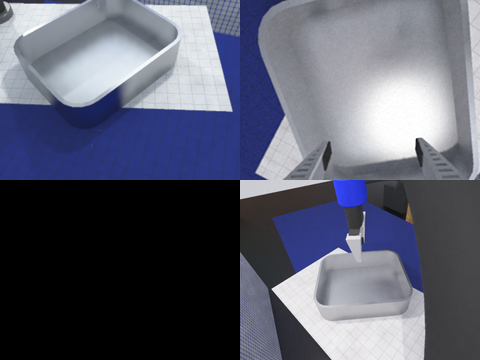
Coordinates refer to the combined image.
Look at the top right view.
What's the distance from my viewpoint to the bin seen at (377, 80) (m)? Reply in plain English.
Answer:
The range from the camera to the bin seen at (377, 80) is 0.341 metres.
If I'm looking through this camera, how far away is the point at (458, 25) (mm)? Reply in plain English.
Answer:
In camera coordinates, the point at (458, 25) has a depth of 248 millimetres.
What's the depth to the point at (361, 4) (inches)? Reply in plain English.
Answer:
The depth of the point at (361, 4) is 12.5 inches.
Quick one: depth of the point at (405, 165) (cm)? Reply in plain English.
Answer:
The distance between the lens and the point at (405, 165) is 37.1 centimetres.
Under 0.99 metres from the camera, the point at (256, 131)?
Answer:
yes
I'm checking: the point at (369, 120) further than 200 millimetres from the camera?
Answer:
yes
